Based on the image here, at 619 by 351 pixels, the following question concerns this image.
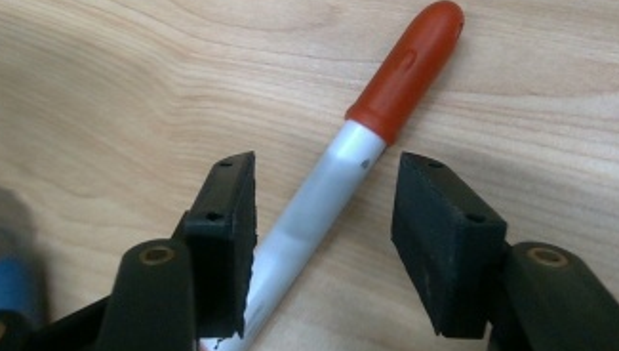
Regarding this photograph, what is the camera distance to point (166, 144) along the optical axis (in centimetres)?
15.5

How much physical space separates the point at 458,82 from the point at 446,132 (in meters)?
0.017

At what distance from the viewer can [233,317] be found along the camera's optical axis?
7.6 cm

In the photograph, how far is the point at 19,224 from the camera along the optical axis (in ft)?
0.539

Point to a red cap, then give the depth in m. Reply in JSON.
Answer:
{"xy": [406, 73], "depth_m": 0.123}

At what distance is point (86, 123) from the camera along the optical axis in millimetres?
166

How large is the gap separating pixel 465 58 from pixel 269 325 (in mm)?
107

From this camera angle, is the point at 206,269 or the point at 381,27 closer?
the point at 206,269

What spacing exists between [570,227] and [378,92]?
0.216ft

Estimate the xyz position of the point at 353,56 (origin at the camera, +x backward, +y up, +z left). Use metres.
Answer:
(-0.144, 0.041, -0.015)

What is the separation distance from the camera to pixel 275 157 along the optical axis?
0.144 m

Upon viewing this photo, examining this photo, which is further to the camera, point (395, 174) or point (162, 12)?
point (162, 12)

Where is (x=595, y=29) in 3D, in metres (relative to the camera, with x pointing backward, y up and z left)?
(-0.128, 0.044, -0.085)

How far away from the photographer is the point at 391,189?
133 millimetres

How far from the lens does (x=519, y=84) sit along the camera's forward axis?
0.427 feet

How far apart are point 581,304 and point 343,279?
7.7cm

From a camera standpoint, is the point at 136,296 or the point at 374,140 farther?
the point at 374,140

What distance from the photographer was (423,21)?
0.409 ft
